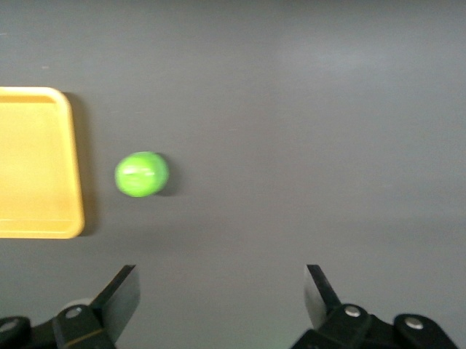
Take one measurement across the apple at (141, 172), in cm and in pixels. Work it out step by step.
Physical size ≈ 7.3 cm
Endpoints: (141, 152), (141, 197)
Apparent size = 197 - 152 = 45 px
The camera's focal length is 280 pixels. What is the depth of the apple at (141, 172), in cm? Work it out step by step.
Distance from the camera = focal length · physical size / apparent size = 280 · 7.3 / 45 = 45.4 cm
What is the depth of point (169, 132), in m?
0.492
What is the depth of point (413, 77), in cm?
46.0
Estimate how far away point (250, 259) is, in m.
0.536
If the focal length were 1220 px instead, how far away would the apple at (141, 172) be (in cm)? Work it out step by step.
Distance from the camera = focal length · physical size / apparent size = 1220 · 7.3 / 45 = 197.9 cm
